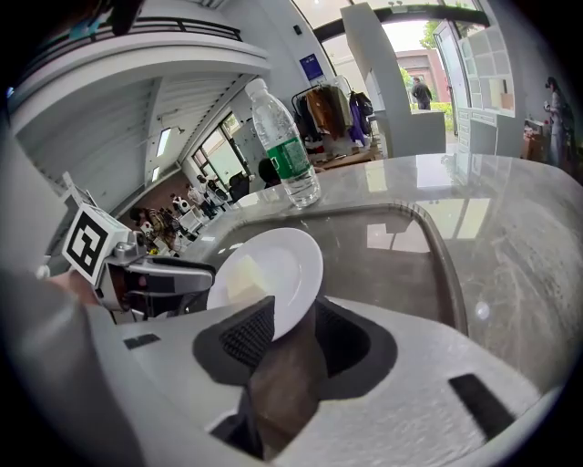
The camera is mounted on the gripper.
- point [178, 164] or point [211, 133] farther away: point [178, 164]
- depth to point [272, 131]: 0.18 m
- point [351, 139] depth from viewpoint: 2.12 m
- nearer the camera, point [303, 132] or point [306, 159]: point [306, 159]
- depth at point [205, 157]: 4.28 m
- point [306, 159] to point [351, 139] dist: 2.63 m
